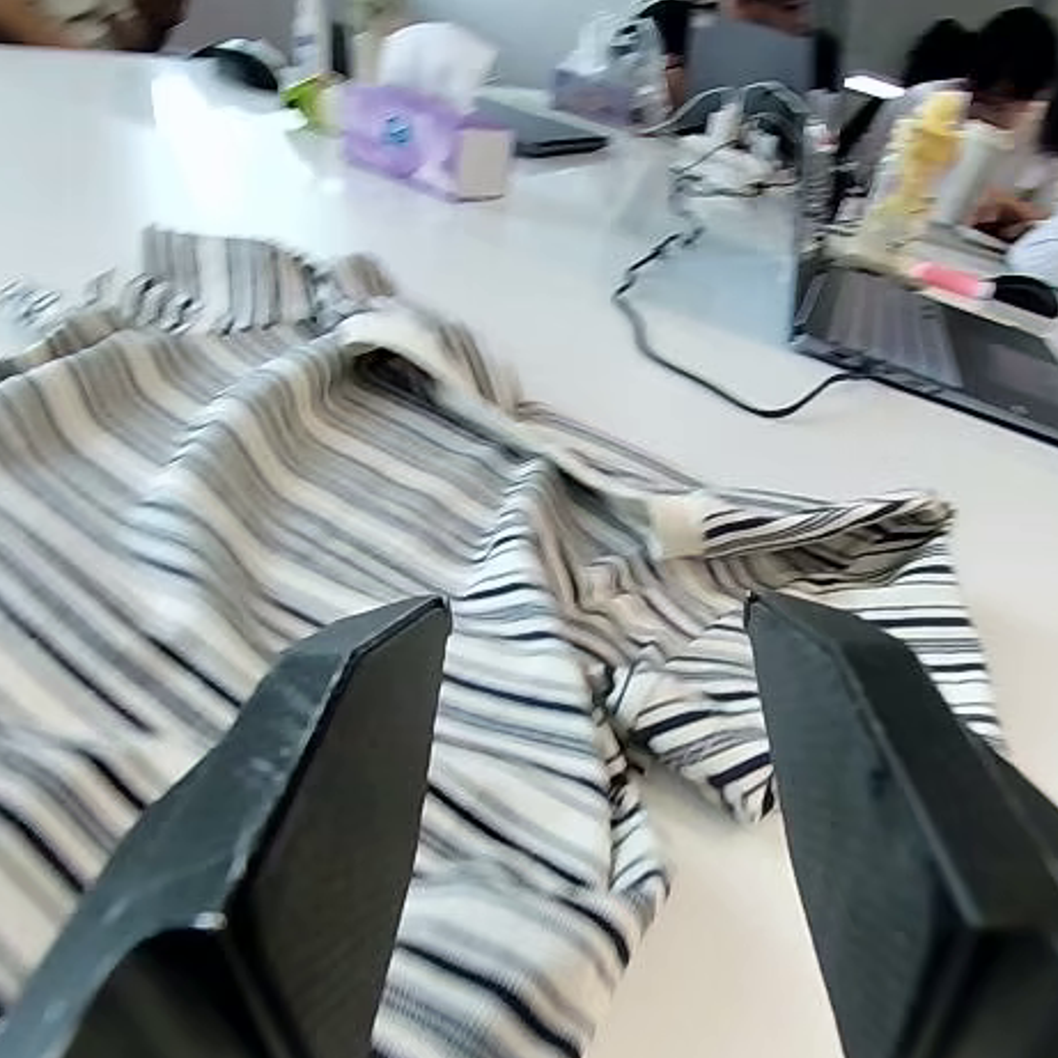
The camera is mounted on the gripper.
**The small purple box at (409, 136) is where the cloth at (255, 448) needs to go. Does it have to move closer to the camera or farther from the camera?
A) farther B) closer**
A)

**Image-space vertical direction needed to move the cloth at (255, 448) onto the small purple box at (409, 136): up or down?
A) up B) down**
A)

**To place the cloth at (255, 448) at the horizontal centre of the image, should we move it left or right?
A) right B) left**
A)

